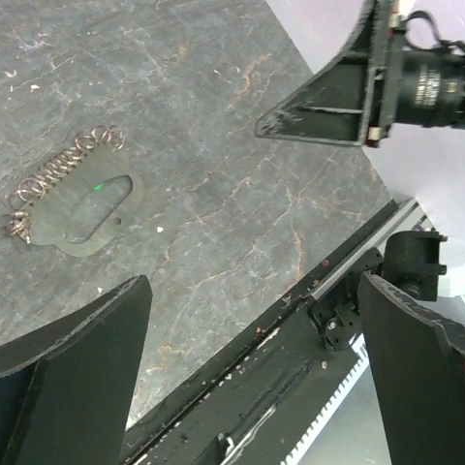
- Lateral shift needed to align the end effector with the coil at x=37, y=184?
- It's 218 mm to the left.
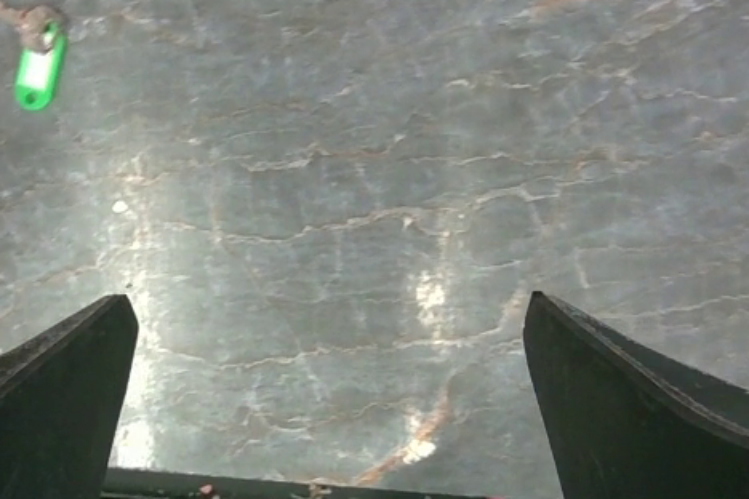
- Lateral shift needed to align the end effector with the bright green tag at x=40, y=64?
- It's 156 mm to the left.
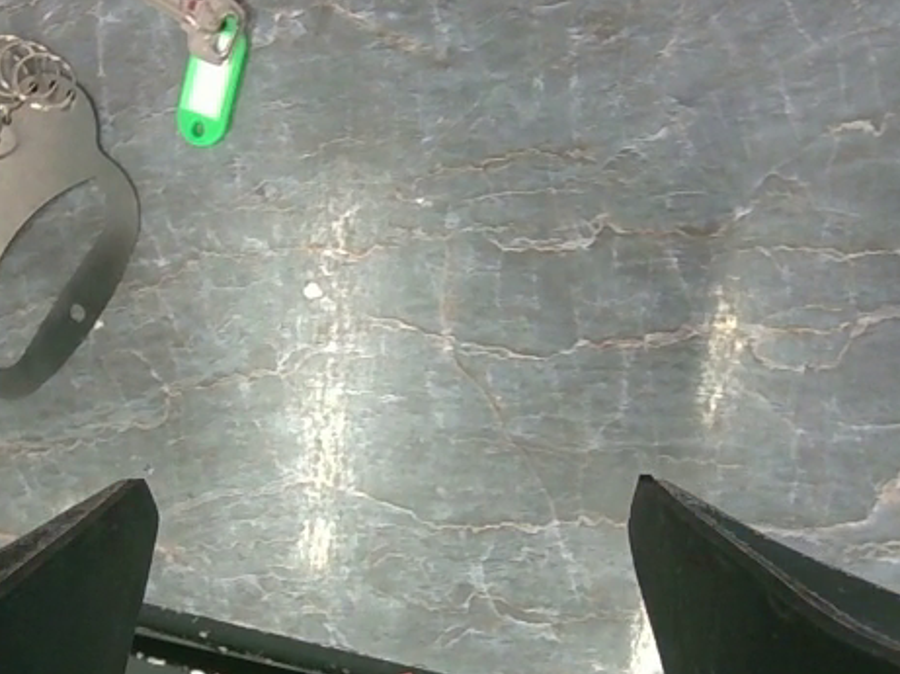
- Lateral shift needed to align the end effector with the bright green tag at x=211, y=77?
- It's 68 mm to the left.
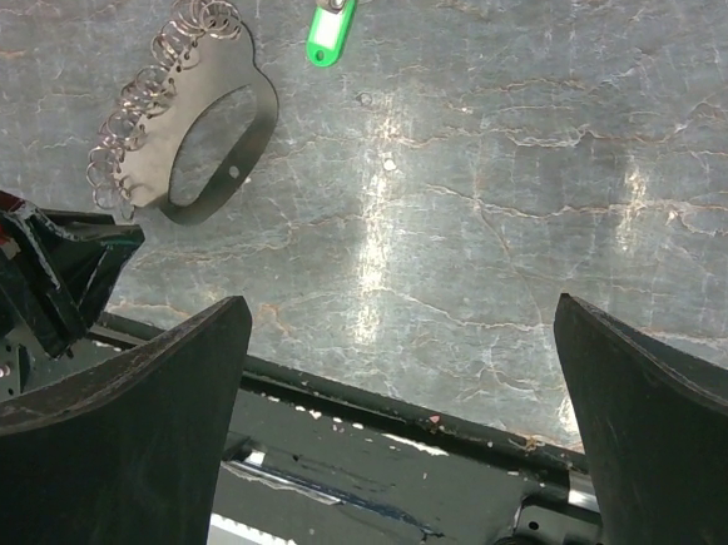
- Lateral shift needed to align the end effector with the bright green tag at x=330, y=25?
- It's 41 mm to the left.
